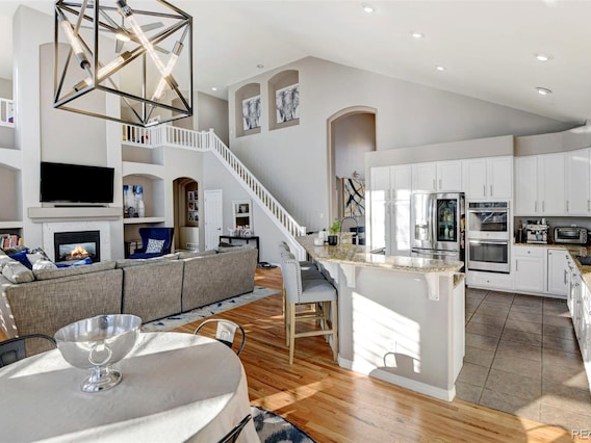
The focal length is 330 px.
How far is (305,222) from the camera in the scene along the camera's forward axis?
914 centimetres

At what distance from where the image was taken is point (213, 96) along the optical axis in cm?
1182

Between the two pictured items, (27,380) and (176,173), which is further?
(176,173)

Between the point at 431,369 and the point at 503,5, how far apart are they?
2750 millimetres

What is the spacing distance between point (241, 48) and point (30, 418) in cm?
905

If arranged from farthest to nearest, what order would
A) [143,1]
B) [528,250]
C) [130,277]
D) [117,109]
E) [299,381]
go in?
[117,109], [143,1], [528,250], [130,277], [299,381]

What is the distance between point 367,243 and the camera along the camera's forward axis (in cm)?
689

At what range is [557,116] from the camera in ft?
17.0

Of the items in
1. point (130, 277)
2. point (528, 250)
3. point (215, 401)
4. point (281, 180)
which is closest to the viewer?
point (215, 401)

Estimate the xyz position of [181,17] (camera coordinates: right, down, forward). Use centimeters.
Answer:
(-82, -147, 239)

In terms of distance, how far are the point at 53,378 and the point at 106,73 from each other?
1615mm

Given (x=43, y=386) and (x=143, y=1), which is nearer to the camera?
(x=43, y=386)

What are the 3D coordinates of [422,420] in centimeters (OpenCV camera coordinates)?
(88, 137, 223)

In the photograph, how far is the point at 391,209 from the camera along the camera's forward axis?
21.1ft

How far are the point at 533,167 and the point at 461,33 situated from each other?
10.7 feet

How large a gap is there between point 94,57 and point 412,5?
8.79 ft

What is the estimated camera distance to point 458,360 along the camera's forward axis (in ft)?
9.03

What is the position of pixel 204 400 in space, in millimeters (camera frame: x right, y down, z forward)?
(-339, 672, 1240)

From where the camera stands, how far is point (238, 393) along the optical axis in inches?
51.7

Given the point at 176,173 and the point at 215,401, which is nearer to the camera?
the point at 215,401

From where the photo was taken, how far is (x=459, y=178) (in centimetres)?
564

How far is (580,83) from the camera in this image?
10.6 feet

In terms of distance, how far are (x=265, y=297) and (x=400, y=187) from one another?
3289 millimetres
